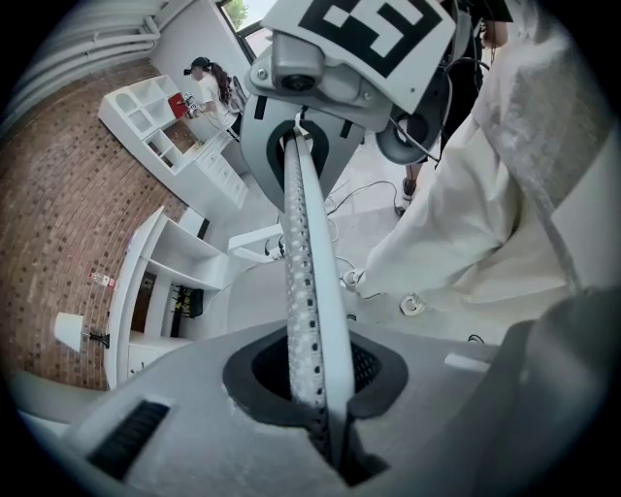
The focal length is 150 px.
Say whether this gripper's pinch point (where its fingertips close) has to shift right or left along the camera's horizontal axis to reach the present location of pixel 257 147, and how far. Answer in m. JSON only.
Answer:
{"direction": "left", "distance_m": 0.046}

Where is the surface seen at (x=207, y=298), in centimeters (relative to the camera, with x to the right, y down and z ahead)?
(-97.1, 50.1, 116.5)

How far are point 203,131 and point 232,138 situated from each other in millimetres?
581

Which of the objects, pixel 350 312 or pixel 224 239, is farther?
pixel 224 239

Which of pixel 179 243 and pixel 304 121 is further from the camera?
pixel 179 243

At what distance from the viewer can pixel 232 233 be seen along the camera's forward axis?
150.4 cm

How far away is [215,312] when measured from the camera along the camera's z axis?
1080mm

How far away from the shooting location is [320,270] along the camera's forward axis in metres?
0.061

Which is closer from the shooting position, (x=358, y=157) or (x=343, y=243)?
(x=343, y=243)

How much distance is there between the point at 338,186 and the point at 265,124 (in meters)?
1.329

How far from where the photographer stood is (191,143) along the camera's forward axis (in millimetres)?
1512

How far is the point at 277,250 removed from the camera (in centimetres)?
112.8

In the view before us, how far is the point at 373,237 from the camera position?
956 mm

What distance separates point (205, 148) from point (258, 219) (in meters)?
0.987

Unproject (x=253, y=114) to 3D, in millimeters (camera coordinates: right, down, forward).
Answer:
(-38, -87, 75)

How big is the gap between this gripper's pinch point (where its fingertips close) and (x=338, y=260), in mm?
867

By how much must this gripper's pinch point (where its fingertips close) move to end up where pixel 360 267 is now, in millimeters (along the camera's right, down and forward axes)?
(302, 86, 777)

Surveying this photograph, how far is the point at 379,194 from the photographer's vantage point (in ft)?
3.636

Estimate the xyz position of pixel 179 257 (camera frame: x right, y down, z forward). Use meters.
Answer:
(-1.298, 0.125, 1.171)

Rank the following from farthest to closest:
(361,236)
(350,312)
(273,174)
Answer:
(361,236) > (350,312) > (273,174)

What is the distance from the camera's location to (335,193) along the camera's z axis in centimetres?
126.1

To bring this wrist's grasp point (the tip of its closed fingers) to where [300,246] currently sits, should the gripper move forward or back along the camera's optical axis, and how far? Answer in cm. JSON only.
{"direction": "back", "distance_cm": 4.1}

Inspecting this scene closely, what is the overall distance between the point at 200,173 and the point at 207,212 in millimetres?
603

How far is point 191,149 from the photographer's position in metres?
1.465

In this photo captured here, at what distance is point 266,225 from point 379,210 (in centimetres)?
100.7

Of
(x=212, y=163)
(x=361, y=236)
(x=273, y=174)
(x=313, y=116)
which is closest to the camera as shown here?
(x=313, y=116)

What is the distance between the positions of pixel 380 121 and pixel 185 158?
207.2 cm
